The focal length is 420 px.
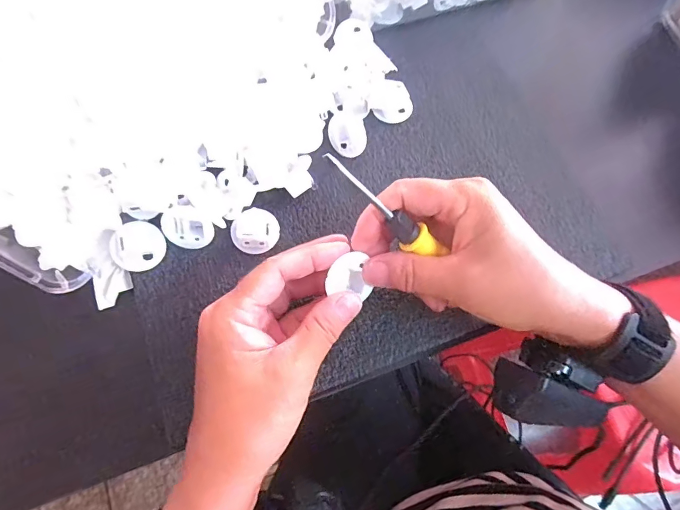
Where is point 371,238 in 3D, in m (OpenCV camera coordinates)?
(0.017, -0.009, 0.235)

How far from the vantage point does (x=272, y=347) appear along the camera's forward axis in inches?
8.53

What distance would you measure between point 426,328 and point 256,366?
0.123 meters

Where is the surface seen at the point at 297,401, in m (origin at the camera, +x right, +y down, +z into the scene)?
(-0.022, 0.075, 0.213)

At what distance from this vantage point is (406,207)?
0.746 ft

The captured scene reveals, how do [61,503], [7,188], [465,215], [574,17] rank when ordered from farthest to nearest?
[61,503] → [574,17] → [7,188] → [465,215]

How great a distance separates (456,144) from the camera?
333mm

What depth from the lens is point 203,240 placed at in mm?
281

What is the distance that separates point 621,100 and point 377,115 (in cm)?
29.7

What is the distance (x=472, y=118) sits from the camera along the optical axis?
1.127 ft

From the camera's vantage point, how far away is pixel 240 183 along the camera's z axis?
29.3 cm

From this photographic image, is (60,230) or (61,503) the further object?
(61,503)

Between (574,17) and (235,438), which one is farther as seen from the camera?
(574,17)

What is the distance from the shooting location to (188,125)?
29.6cm

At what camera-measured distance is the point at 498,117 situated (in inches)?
13.53

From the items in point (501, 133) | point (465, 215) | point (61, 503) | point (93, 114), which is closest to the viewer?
point (465, 215)

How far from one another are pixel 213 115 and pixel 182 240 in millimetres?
96

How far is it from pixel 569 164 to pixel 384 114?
0.296 meters

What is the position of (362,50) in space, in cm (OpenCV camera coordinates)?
(1.9, -16.9, 34.6)

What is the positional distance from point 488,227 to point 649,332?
0.317 feet

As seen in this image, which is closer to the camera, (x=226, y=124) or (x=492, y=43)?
(x=226, y=124)

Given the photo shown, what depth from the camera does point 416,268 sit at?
8.91 inches
